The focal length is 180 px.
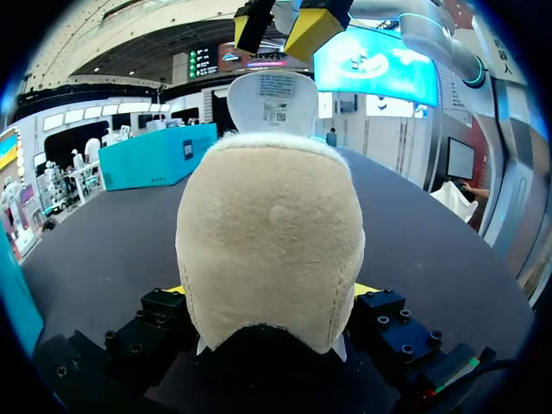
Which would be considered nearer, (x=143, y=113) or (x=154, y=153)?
(x=154, y=153)

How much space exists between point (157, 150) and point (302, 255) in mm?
441

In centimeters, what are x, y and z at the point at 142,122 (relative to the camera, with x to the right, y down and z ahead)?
(-470.4, -318.4, 467.8)

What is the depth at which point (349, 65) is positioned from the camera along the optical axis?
3.350ft

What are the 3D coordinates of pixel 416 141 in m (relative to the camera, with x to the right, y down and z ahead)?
(2.543, -1.260, 2.364)

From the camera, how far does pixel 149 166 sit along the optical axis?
0.367 meters

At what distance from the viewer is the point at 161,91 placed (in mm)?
4626

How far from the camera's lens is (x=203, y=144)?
0.551m

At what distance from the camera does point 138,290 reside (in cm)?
12.6

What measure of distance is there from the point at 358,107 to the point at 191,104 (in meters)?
5.261

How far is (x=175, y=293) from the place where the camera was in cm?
7.3

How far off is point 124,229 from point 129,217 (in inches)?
1.73

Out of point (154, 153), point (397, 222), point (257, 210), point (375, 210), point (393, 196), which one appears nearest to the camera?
point (257, 210)

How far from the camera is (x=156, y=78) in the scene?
4404mm

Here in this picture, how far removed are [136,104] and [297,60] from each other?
222.11 inches

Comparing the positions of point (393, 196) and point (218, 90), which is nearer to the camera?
point (393, 196)

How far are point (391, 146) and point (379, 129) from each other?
0.612 metres

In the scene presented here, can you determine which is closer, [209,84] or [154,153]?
[154,153]

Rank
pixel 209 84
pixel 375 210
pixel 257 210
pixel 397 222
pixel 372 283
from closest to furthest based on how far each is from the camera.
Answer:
1. pixel 257 210
2. pixel 372 283
3. pixel 397 222
4. pixel 375 210
5. pixel 209 84

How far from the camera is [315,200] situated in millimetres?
51

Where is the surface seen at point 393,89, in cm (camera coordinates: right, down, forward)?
(89.3, -91.4, 91.7)

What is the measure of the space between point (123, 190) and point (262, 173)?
552 mm

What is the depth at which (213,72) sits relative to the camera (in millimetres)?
4387
